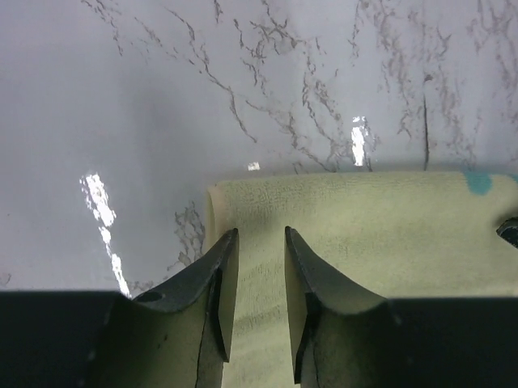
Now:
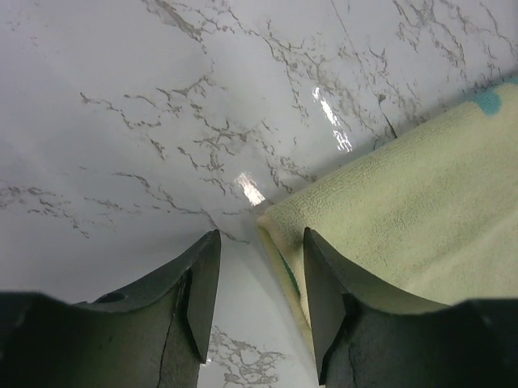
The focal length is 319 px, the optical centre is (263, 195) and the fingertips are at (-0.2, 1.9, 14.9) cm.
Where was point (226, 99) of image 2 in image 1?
[294, 0]
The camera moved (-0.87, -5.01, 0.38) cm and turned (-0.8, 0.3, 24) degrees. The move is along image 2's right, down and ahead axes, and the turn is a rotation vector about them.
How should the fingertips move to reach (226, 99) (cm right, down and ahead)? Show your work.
Same point in image 1: (294, 0)
Lens distortion: small
Without the rotation = (294, 0) rotated by (0.8, -0.3, -24) degrees = (209, -1)
Shift in y = -1 − 99 = -100 px
Pixels from centre = -1 − 195 = -196 px
Depth = (focal length × move down − pixels from centre × move ahead) / shift = (319 × (-5.01) − (-196) × 0.38) / (-100) = (-1598.19 − (-74.48)) / (-100) = -1523.71 / (-100) = 15.2 cm
Right of the camera = (x − centre x) × depth / focal length = (226 − 263) × 15.2 / 319 = -1.8 cm
Down from the camera = (y − centre y) × depth / focal length = (99 − 195) × 15.2 / 319 = -4.6 cm
Offset = (right, down, depth) − fingertips = (-1.8, -4.6, 15.2) − (-0.2, 1.9, 14.9) = (-1.6, -6.5, 0.3) cm
Is that point where the fingertips would close? no
